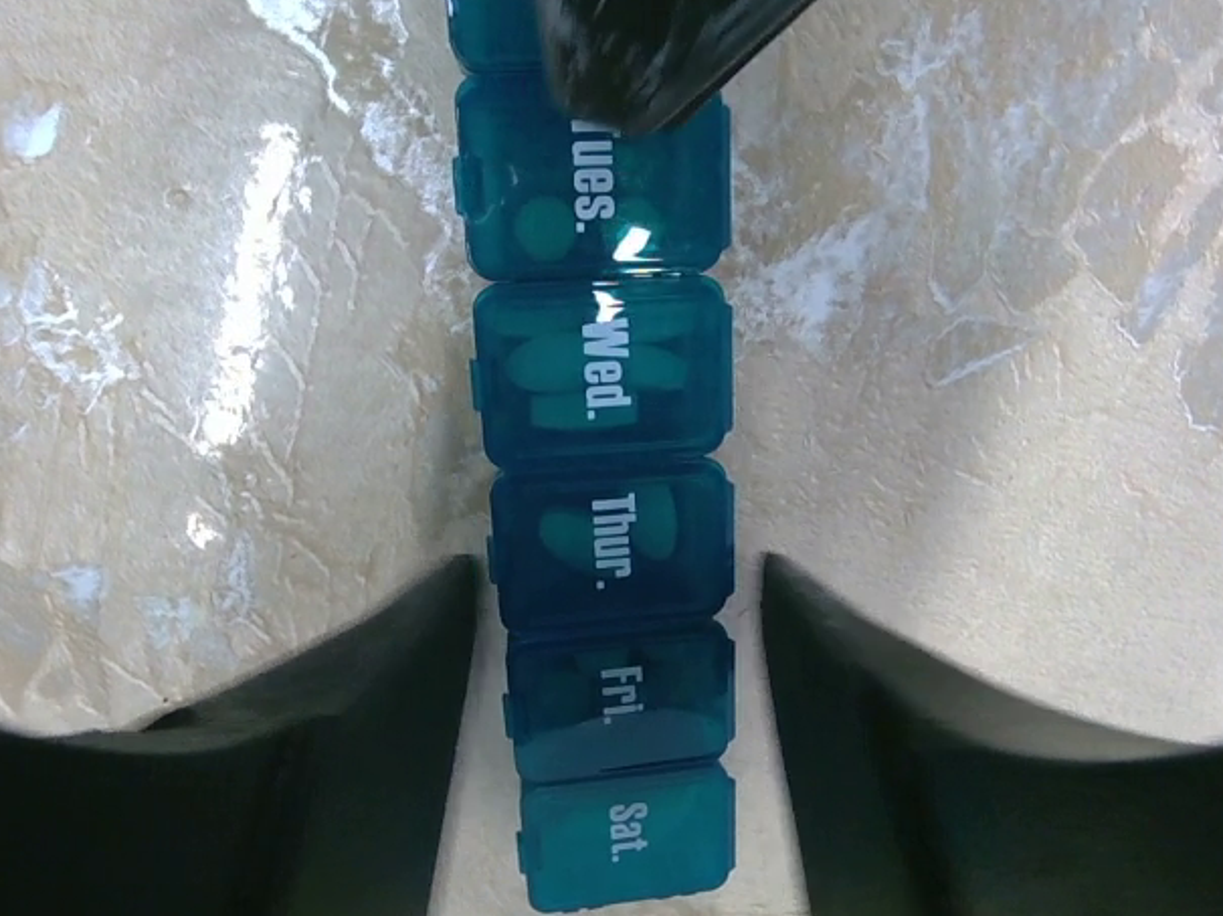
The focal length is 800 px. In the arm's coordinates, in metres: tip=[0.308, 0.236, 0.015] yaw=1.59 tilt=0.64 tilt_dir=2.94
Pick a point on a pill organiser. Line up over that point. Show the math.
Pill organiser: pixel (621, 838)
Where the gripper would land: (615, 570)
Offset right in the image ≈ -0.002 m
Offset up in the image ≈ -0.045 m
Image right, in the arm's axes = (cos(yaw), sin(yaw)) = (cos(1.59), sin(1.59)) = (-0.019, 1.000)
Image up, in the arm's axes = (-sin(yaw), cos(yaw)) = (-1.000, -0.019)
Move = offset right × image right + offset up × image up = -0.002 × (-0.019, 1.000) + (-0.045) × (-1.000, -0.019) = (0.045, -0.001) m
New position = tip + move = (0.308, 0.236) + (0.045, -0.001) = (0.353, 0.235) m
Distance to move = √(0.045² + (-0.001)²) = 0.045 m
Lined up before the move (within 0.02 m)? 0.045 ≥ 0.02, so no
